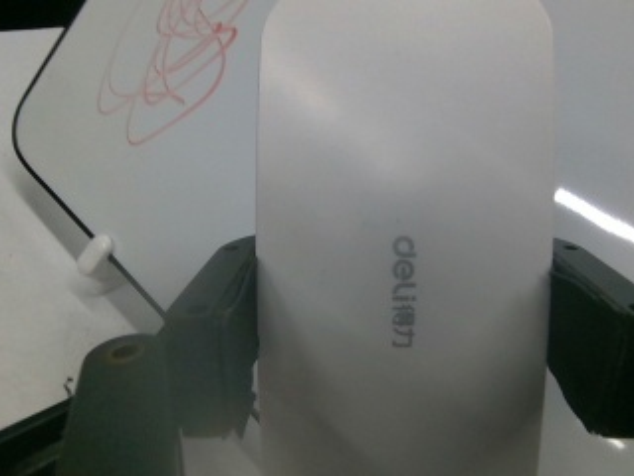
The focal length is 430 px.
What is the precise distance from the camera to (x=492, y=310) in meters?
0.081

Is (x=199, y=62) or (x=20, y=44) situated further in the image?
(x=20, y=44)

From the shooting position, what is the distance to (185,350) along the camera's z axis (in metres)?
0.069

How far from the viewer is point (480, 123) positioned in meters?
0.081

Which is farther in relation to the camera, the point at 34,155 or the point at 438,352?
the point at 34,155

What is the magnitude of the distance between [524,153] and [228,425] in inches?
2.88

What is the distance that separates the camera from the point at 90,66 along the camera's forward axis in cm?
25.7

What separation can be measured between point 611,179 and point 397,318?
114 millimetres

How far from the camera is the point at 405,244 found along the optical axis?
0.266ft

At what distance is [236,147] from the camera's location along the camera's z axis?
20.6 cm

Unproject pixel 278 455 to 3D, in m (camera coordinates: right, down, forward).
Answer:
(-0.008, 0.045, 0.091)

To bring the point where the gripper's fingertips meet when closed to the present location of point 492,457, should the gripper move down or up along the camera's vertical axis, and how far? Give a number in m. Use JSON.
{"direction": "down", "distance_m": 0.038}

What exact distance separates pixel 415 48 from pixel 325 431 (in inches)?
3.07

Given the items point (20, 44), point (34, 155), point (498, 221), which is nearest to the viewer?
point (498, 221)

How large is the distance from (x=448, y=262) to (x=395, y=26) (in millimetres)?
48

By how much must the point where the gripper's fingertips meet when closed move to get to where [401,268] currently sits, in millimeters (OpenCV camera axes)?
(-3, -1, -30)

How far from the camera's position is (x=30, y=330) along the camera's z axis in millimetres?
222

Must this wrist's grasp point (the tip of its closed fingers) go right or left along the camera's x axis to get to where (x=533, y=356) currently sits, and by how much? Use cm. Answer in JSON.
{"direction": "right", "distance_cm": 2.4}

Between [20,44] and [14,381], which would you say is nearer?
[14,381]

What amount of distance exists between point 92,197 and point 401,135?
0.678 ft

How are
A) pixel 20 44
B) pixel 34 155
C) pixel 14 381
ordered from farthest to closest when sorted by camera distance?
pixel 20 44
pixel 34 155
pixel 14 381

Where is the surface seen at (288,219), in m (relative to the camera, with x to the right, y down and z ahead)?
(-0.005, -0.004, 0.086)

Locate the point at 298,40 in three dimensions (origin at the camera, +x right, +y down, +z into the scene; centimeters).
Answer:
(-0.4, -4.0, 8.7)

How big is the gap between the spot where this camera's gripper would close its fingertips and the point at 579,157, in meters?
0.092

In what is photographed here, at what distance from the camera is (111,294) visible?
0.243 m

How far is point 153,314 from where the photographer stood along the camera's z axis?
23.7 centimetres
